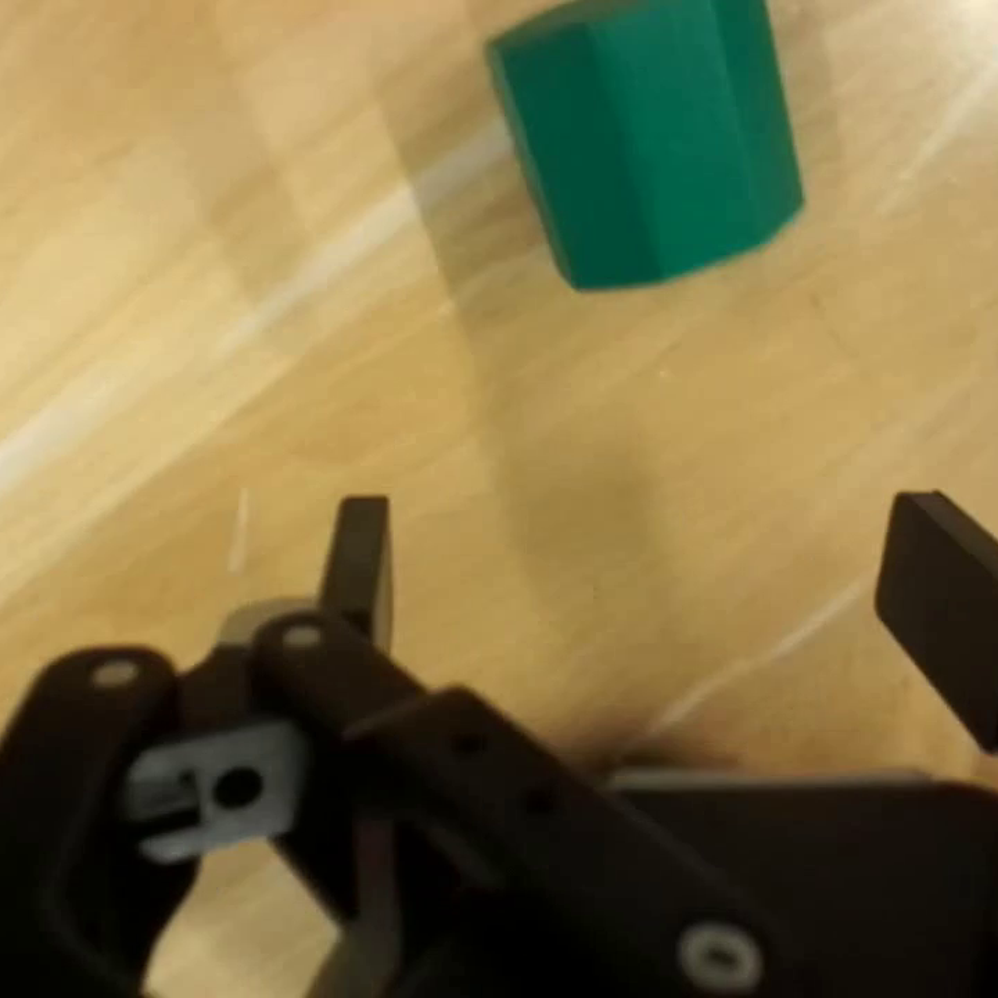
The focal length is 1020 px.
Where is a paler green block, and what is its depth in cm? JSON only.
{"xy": [639, 88], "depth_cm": 13.3}
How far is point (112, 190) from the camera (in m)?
0.16
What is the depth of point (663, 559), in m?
0.21
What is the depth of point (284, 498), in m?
0.19
